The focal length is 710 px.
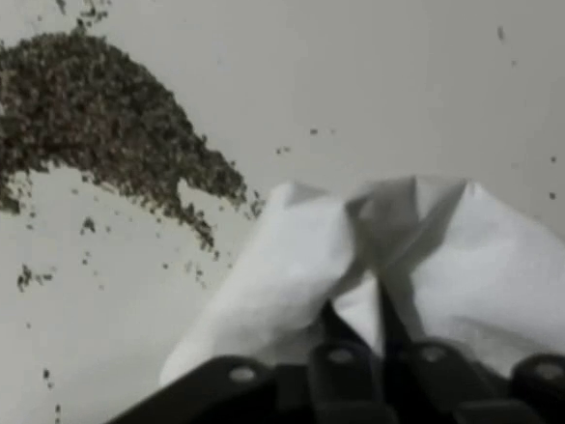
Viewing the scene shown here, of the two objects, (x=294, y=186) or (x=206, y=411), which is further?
(x=294, y=186)

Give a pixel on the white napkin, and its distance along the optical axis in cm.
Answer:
(537, 292), 15.1 cm

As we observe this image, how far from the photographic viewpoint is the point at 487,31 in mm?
194

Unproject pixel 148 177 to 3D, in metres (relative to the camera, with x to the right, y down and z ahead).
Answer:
(-0.033, -0.008, 0.170)

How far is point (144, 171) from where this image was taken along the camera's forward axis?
0.556ft

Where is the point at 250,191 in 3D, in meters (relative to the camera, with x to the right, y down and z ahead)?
(-0.008, -0.005, 0.176)

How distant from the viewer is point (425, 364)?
0.417 feet

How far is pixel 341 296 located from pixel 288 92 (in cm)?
5.8

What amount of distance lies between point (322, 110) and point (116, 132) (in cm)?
5.2

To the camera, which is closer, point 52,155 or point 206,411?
point 206,411

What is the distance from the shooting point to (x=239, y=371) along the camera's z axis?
11.9 centimetres

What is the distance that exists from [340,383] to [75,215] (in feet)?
0.26

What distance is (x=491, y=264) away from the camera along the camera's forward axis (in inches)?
5.92

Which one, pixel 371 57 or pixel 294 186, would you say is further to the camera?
pixel 371 57

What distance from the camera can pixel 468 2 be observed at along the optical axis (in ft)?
0.63

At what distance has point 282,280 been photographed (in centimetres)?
14.2

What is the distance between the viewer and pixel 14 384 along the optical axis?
0.16 metres

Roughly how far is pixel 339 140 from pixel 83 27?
0.225 feet
